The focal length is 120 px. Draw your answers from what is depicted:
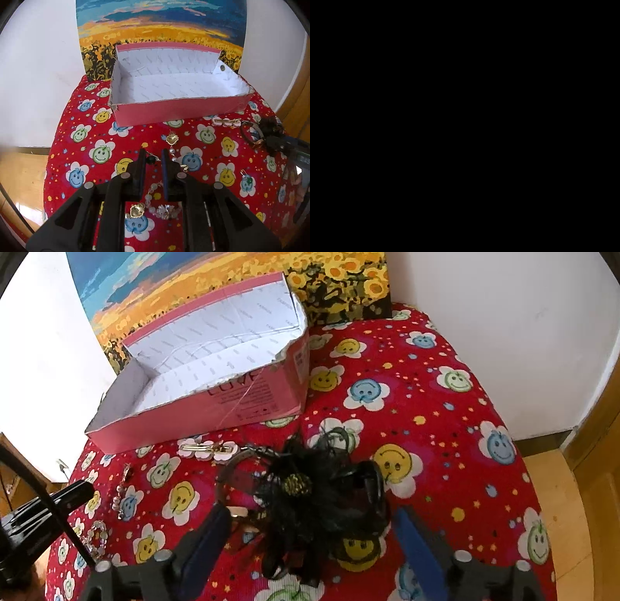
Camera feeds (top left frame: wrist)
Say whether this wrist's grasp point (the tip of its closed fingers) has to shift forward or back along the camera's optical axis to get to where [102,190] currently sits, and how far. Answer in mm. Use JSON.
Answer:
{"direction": "back", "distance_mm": 64}

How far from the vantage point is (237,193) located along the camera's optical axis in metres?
0.111

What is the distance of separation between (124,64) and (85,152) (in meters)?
0.212

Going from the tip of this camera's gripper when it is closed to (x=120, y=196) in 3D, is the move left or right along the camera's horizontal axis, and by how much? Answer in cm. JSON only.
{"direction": "left", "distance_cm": 1.9}

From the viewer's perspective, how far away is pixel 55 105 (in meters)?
0.366

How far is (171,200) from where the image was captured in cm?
6.7

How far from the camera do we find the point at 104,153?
154 millimetres

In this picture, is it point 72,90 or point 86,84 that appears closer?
point 86,84

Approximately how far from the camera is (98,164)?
143 millimetres

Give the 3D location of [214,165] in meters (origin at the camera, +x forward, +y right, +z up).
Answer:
(0.143, 0.086, -0.058)

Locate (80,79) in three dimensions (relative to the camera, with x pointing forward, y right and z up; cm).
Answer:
(32.0, -24.1, 14.6)

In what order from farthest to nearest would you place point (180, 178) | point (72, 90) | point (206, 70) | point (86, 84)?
point (72, 90) > point (206, 70) > point (86, 84) > point (180, 178)

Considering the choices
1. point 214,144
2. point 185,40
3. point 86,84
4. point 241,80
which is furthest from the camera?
point 86,84

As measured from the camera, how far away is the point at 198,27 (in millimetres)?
214

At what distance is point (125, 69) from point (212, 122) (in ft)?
0.753

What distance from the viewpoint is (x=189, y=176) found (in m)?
0.076

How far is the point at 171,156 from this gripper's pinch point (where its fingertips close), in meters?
0.035

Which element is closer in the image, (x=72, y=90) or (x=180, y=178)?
(x=180, y=178)

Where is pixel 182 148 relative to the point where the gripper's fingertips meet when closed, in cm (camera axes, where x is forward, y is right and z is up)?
(3.0, 4.1, 0.0)

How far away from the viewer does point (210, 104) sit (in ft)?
0.560

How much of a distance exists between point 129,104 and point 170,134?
7.3 centimetres

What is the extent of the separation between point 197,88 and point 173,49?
0.109 metres

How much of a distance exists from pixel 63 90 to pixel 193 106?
0.433 metres

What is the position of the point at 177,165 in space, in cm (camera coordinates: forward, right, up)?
(9.3, 2.1, -3.4)

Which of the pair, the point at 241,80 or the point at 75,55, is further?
the point at 75,55

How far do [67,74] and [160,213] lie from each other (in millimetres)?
438

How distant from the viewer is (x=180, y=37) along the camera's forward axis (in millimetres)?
235
